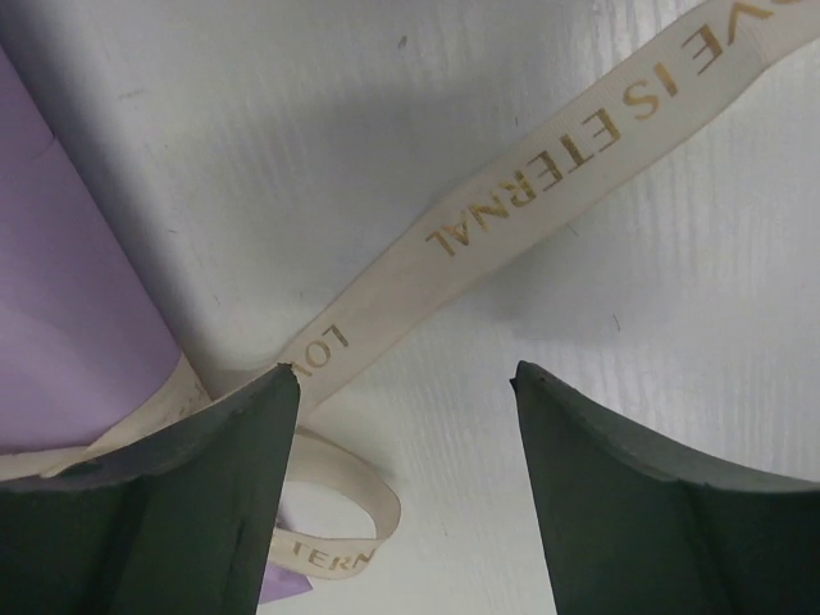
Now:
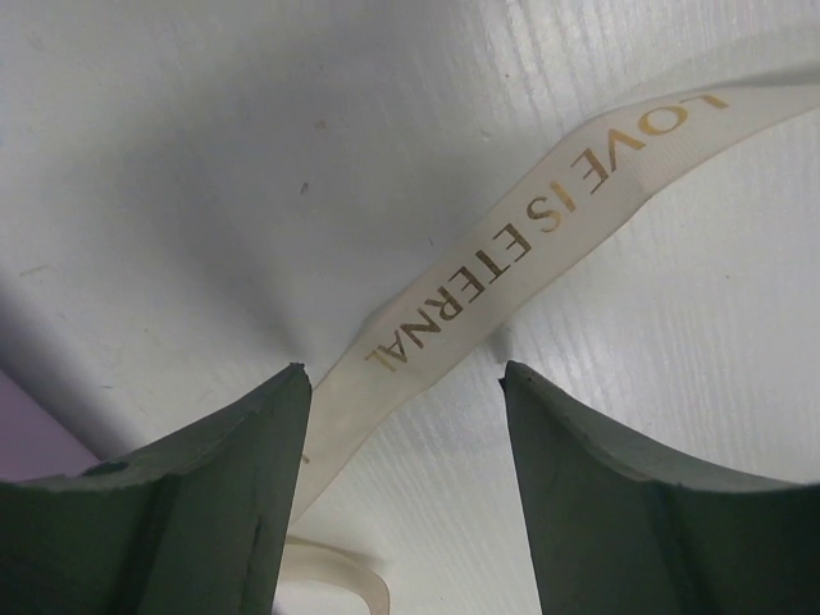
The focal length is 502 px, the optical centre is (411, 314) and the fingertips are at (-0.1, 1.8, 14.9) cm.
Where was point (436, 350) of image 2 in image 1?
[501, 237]
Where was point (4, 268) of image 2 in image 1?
[106, 86]
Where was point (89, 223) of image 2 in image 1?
[191, 51]
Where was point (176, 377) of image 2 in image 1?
[238, 231]
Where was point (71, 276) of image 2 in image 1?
[164, 105]
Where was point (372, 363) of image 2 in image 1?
[432, 244]
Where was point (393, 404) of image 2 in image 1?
[445, 293]
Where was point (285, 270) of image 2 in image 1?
[366, 129]
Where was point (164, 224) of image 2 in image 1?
[261, 63]
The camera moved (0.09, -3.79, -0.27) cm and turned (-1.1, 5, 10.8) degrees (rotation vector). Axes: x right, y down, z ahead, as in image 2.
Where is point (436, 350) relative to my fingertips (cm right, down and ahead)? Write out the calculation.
In image 1: (501, 237)
Lens distortion: small
Corrected for the turn = (501, 237) rotated by (1.1, -5, -10.8) degrees = (440, 217)
Shift in y = 217 - 350 = -133 px
Pixels from centre = 217 - 314 = -97 px
Depth = (focal length · move down - pixels from centre · move ahead) / shift = (502 · (-3.79) - (-97) · (-0.27)) / (-133) = (-1902.58 - 26.19) / (-133) = -1928.77 / (-133) = 14.5 cm
Right of the camera = (x - centre x) · depth / focal length = (436 - 411) · 14.5 / 502 = 0.7 cm
Down from the camera = (y - centre y) · depth / focal length = (350 - 314) · 14.5 / 502 = 1.0 cm
Offset = (right, down, depth) - fingertips = (0.7, 1.0, 14.5) - (-0.1, 1.8, 14.9) = (0.8, -0.8, -0.4) cm
Between the fingers? yes
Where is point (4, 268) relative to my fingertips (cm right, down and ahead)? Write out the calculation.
In image 1: (106, 86)
Lens distortion: small
Corrected for the turn = (106, 86) rotated by (1.1, -5, -10.8) degrees = (-2, 129)
Shift in y = 129 - 268 = -139 px
Pixels from centre = 129 - 314 = -185 px
Depth = (focal length · move down - pixels from centre · move ahead) / shift = (502 · (-3.79) - (-185) · (-0.27)) / (-139) = (-1902.58 - 49.95) / (-139) = -1952.53 / (-139) = 14.0 cm
Right of the camera ≈ -11.5 cm
Down from the camera ≈ -1.3 cm
Offset = (right, down, depth) - fingertips = (-11.5, -1.3, 14.0) - (-0.1, 1.8, 14.9) = (-11.4, -3.1, -0.9) cm
Between the fingers? no
